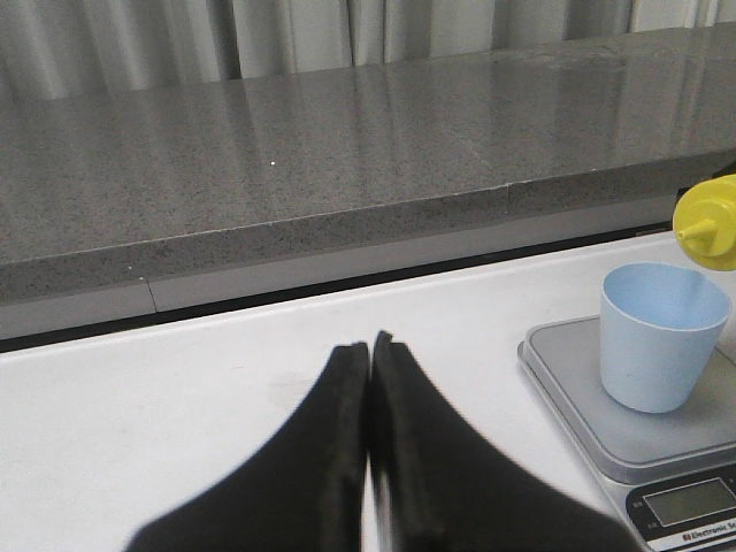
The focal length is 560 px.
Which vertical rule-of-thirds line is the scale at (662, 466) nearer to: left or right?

right

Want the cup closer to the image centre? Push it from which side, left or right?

right

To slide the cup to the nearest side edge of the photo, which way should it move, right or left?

right

